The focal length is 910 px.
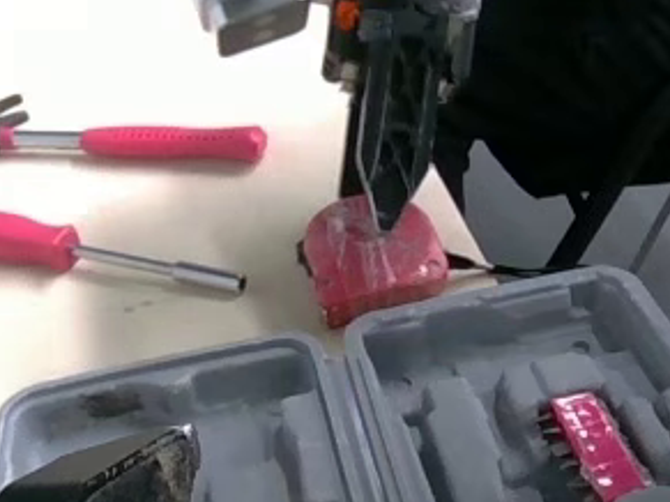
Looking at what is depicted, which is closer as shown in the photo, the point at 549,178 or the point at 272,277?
the point at 272,277

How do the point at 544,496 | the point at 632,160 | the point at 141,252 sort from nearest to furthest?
the point at 544,496 → the point at 141,252 → the point at 632,160

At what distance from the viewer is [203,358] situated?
336mm

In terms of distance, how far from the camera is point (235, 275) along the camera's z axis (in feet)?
1.301

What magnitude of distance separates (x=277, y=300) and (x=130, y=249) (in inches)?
3.28

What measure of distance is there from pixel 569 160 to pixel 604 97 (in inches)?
3.14

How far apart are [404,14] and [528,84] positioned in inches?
22.45

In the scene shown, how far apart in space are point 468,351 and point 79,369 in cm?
15.2

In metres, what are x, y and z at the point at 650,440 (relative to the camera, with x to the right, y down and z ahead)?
(0.103, 0.062, 0.284)

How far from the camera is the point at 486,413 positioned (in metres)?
0.309

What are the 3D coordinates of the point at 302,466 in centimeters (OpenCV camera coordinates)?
(-1.0, 7.0, 29.0)

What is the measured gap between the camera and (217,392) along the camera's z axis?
332 millimetres

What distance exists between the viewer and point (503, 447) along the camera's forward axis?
0.967ft

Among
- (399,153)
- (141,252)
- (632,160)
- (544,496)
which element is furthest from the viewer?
(632,160)

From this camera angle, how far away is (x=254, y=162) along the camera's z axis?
1.563 ft

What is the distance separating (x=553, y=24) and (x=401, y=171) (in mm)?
582

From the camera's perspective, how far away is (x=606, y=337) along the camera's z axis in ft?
1.113

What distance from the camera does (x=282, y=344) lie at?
33.6cm

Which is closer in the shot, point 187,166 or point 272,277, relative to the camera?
point 272,277

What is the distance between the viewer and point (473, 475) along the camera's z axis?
0.921 ft

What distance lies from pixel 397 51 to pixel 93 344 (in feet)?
0.549

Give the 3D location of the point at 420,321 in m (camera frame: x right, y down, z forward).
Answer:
(0.033, 0.027, 0.342)
